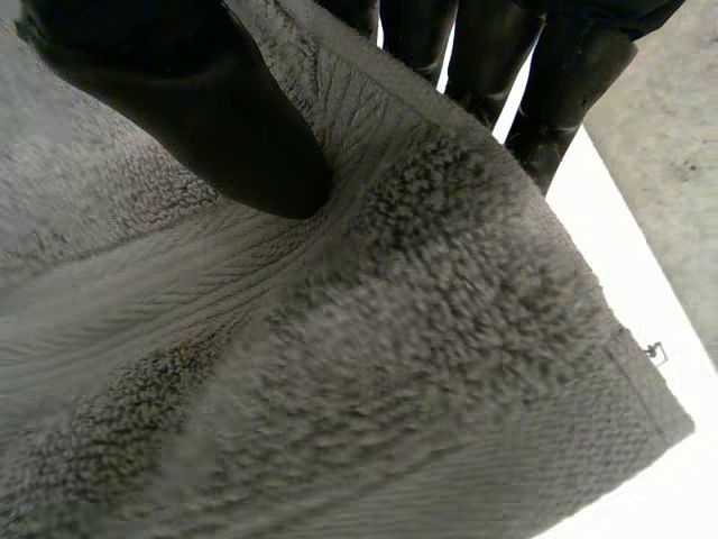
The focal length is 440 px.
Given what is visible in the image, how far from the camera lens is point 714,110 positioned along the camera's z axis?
48.0 cm

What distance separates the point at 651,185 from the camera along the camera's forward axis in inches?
20.99

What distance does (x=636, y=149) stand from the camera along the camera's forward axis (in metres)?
0.54

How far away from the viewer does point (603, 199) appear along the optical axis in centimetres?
52.7

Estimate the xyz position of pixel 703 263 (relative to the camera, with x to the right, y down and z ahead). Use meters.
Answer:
(0.399, -0.003, 0.500)

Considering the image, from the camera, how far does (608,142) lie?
565 mm

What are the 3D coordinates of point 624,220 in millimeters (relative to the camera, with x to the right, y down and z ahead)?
(328, -55, 534)

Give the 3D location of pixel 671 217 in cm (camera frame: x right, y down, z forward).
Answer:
(37.6, -5.8, 52.0)

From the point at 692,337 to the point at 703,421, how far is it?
0.10 meters

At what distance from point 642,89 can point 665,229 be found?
17.2 centimetres

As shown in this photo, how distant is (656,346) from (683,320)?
72mm

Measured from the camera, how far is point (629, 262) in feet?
1.65

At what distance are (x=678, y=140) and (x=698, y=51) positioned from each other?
96 mm

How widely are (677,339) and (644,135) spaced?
0.806 ft

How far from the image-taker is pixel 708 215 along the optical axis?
0.49 m

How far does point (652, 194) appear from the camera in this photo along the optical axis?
0.53 metres

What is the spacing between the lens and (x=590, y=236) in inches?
19.10
